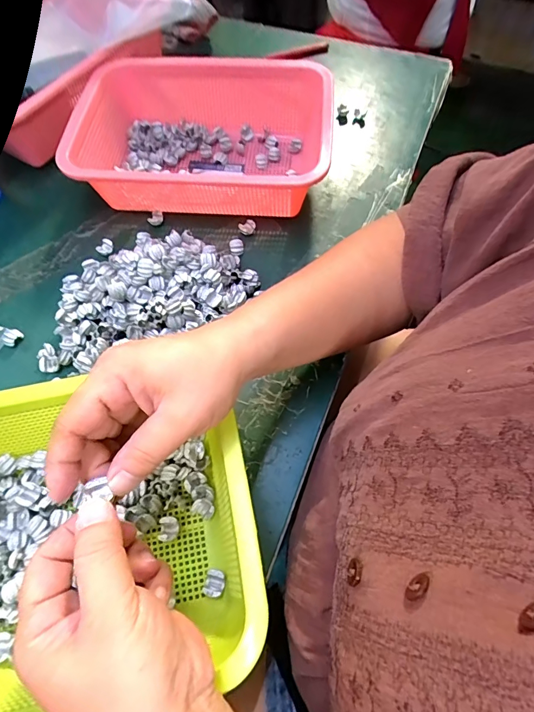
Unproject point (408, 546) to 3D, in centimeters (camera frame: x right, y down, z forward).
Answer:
(6.5, 8.8, 18.0)

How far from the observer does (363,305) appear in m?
0.278

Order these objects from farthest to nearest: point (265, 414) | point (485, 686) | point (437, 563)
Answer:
1. point (265, 414)
2. point (437, 563)
3. point (485, 686)

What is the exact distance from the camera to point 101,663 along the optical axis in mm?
154

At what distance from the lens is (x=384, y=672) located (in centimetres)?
15.6

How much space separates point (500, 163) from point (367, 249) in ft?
0.309

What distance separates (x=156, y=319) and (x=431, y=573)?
272 mm

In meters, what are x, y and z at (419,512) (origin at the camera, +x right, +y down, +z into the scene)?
(0.072, 0.073, 0.183)

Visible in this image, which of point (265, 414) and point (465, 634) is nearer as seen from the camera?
point (465, 634)

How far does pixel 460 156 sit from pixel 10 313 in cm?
42.4

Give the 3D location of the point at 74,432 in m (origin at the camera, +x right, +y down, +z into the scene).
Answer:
(-0.095, 0.038, 0.193)

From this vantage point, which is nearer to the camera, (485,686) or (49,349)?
(485,686)

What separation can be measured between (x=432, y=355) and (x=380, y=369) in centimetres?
5.4

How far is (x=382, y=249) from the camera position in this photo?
289 mm

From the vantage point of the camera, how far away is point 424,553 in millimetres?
173

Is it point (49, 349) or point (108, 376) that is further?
point (49, 349)

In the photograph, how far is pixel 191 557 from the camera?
28.8 centimetres

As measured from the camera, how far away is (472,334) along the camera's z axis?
0.198 meters

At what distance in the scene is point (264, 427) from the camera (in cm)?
33.2

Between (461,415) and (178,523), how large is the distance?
0.720ft

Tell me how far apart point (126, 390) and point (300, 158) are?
390mm

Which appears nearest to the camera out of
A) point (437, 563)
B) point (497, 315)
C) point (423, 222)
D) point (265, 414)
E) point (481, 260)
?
point (437, 563)

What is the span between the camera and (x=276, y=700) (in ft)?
1.202
